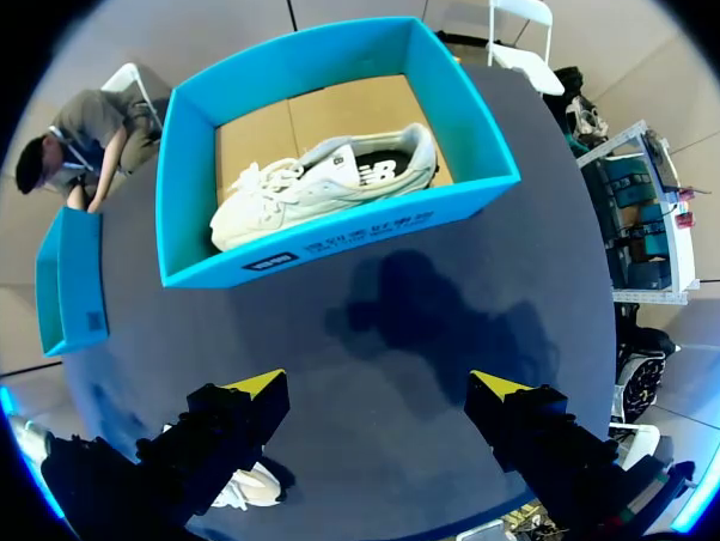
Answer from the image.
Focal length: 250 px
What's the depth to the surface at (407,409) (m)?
approx. 0.318 m
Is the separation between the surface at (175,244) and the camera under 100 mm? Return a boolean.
false
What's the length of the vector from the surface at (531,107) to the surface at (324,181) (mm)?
approx. 484 mm
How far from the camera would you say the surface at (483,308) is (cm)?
approx. 32.5 cm
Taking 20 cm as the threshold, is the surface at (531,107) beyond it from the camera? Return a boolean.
true
